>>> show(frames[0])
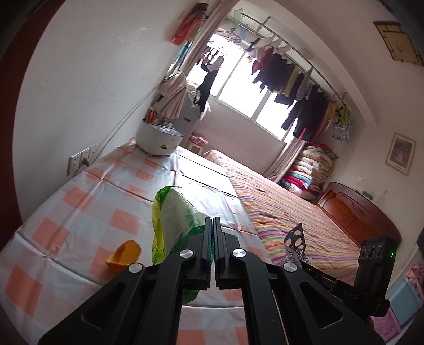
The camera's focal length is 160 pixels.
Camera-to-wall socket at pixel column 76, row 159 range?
Roughly 0.52 meters from the viewpoint.
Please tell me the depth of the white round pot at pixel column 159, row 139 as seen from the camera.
It's roughly 0.61 meters from the lens.
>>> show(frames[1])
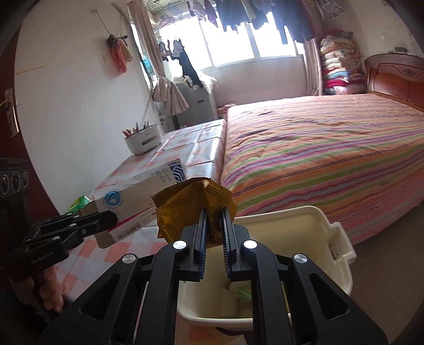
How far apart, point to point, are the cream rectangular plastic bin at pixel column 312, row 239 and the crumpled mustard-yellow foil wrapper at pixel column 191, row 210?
0.21 meters or so.
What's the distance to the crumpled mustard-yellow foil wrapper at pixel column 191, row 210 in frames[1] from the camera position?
The crumpled mustard-yellow foil wrapper at pixel column 191, row 210 in frames[1] sits about 0.13 meters away.
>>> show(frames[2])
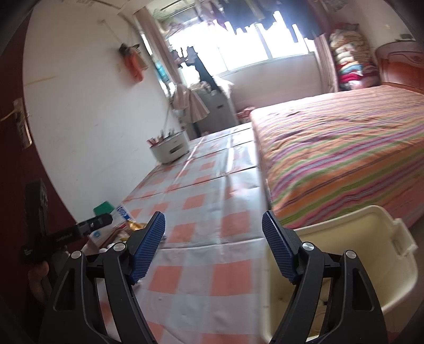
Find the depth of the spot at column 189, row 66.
About 1.71 meters.
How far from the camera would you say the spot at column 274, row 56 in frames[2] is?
It's roughly 2.05 meters from the lens.
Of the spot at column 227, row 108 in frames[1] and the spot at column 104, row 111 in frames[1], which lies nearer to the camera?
Going with the spot at column 104, row 111 in frames[1].
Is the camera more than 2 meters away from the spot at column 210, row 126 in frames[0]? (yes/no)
Yes.
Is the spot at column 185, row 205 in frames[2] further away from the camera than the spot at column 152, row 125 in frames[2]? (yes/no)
No.
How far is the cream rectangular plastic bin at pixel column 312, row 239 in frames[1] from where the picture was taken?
Its depth is about 0.21 meters.
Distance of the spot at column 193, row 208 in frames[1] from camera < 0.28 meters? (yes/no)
Yes.
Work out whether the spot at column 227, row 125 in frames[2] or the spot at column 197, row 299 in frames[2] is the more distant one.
The spot at column 227, row 125 in frames[2] is further.
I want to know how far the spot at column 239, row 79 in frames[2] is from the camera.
2.33 meters from the camera.
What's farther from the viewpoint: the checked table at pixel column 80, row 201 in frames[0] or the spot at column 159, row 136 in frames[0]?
Looks like the spot at column 159, row 136 in frames[0].
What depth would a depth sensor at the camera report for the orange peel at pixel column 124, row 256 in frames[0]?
The orange peel at pixel column 124, row 256 in frames[0] sits about 0.19 meters away.
